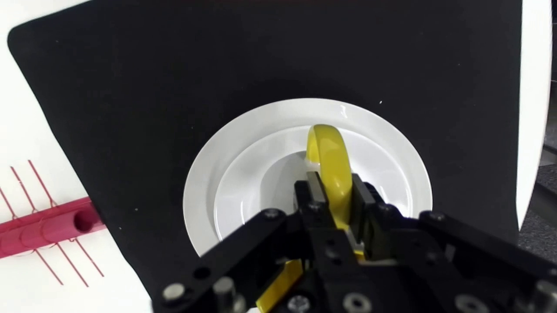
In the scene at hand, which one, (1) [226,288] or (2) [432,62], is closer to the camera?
(1) [226,288]

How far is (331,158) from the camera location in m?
0.16

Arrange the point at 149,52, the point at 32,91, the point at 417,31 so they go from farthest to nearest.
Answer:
the point at 32,91
the point at 149,52
the point at 417,31

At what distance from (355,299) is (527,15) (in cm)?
28.5

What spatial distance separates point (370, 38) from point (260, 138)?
4.95 inches

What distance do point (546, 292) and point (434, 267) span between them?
3.2cm

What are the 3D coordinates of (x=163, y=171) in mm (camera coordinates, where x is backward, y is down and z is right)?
(-308, 16, -114)

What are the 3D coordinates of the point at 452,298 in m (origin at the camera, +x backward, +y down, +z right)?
(-0.073, 0.035, 0.044)

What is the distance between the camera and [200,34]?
25.7cm

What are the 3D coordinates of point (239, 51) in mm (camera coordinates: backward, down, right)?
(-260, -92, -30)

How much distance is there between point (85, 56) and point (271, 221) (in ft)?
0.84

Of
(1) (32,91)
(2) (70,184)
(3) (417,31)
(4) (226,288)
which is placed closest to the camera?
(4) (226,288)

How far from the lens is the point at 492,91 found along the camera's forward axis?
0.849 feet

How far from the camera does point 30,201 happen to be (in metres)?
0.34

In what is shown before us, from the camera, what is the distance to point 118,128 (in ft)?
0.96

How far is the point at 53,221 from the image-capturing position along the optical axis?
0.33m

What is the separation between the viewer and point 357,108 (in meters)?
0.25

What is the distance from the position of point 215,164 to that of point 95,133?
0.13 m

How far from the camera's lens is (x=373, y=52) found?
0.831 feet

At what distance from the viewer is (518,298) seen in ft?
0.31

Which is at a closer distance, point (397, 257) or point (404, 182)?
point (397, 257)

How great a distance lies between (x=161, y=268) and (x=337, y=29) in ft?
1.07
